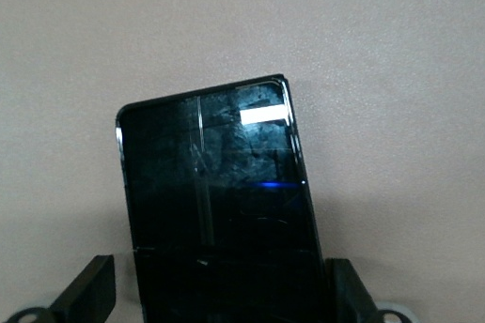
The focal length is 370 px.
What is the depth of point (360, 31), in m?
0.149
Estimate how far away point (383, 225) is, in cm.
14.2
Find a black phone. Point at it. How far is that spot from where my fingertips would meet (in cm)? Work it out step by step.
Where the fingertips would meet: pixel (222, 265), depth: about 16.4 cm
Black phone: pixel (230, 273), depth: about 13.0 cm
Forward = object depth - fingertip depth = 13.0 - 16.4 = -3.4 cm
Right of the fingertips: about 0.5 cm
Down from the fingertips: about -1.0 cm
Distance = sqrt(forward^2 + right^2 + down^2) = sqrt((-3.4)^2 + 0.5^2 + (-1.0)^2) = 3.6 cm
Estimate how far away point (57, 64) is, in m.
0.158
